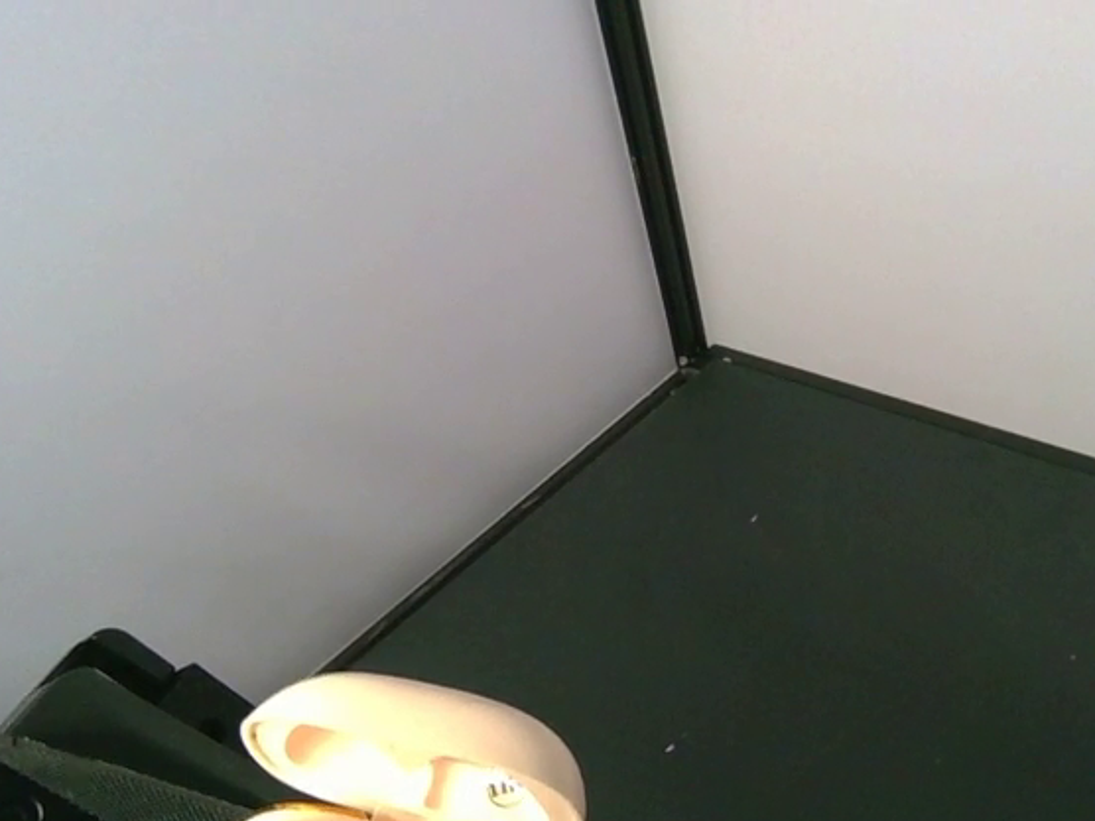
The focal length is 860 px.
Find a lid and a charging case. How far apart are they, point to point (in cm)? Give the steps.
Lid: at (385, 743), depth ≈ 12.3 cm
Charging case: at (442, 778), depth ≈ 12.5 cm
Offset in the image plane ≈ 1.0 cm
Depth offset = 12.5 - 12.3 = 0.2 cm
Distance = sqrt(offset in the image plane^2 + depth offset^2) = sqrt(1.0^2 + 0.2^2) = 1.0 cm
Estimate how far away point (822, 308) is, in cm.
81.9
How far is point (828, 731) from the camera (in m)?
0.571
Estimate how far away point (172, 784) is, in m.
0.144
